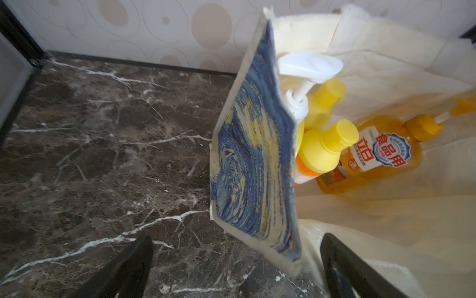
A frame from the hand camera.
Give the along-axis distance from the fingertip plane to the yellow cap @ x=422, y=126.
16.6 cm
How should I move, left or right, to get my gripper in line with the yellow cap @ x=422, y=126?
Right
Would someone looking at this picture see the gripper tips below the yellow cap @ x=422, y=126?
Yes
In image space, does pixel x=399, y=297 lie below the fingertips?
Yes
